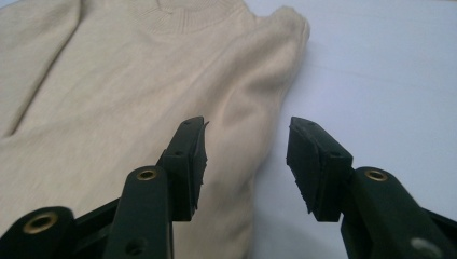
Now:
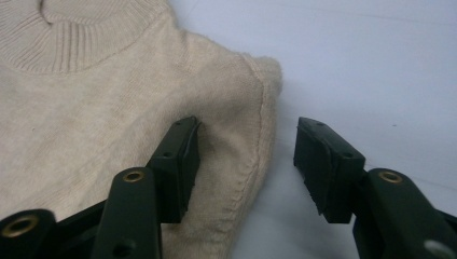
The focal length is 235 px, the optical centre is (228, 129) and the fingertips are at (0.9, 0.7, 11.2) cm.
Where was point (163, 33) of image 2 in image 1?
[242, 15]
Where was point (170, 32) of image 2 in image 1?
[247, 15]
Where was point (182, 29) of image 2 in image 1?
[254, 14]
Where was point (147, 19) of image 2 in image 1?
[231, 8]
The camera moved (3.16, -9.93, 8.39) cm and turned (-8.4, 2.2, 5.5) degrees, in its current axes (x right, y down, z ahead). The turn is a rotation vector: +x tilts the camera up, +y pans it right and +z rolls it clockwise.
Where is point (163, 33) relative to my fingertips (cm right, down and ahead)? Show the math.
In image 1: (242, 15)
Lens distortion: small
With the camera's turn undone = (242, 15) rotated by (8.4, -2.2, -5.5) degrees = (220, -32)
Shift in y = -32 - 33 = -65 px
Pixels from centre = -32 - 129 = -161 px
Depth = (focal length * move down - pixels from centre * move ahead) / shift = (235 * (-9.93) - (-161) * 8.39) / (-65) = (-2333.55 - (-1350.79)) / (-65) = -982.76 / (-65) = 15.1 cm
Right of the camera = (x - centre x) * depth / focal length = (163 - 228) * 15.1 / 235 = -4.2 cm
Down from the camera = (y - centre y) * depth / focal length = (33 - 129) * 15.1 / 235 = -6.2 cm
Offset = (right, down, depth) - fingertips = (-4.2, -6.2, 15.1) - (0.9, 0.7, 11.2) = (-5.1, -6.9, 3.9) cm
Is that point where the fingertips would close? no
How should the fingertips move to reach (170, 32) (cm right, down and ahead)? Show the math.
In image 1: (247, 15)
Lens distortion: small
With the camera's turn undone = (247, 15) rotated by (8.4, -2.2, -5.5) degrees = (226, -32)
Shift in y = -32 - 32 = -64 px
Pixels from centre = -32 - 129 = -161 px
Depth = (focal length * move down - pixels from centre * move ahead) / shift = (235 * (-9.93) - (-161) * 8.39) / (-64) = (-2333.55 - (-1350.79)) / (-64) = -982.76 / (-64) = 15.4 cm
Right of the camera = (x - centre x) * depth / focal length = (170 - 228) * 15.4 / 235 = -3.8 cm
Down from the camera = (y - centre y) * depth / focal length = (32 - 129) * 15.4 / 235 = -6.4 cm
Offset = (right, down, depth) - fingertips = (-3.8, -6.4, 15.4) - (0.9, 0.7, 11.2) = (-4.7, -7.1, 4.2) cm
Is that point where the fingertips would close? no
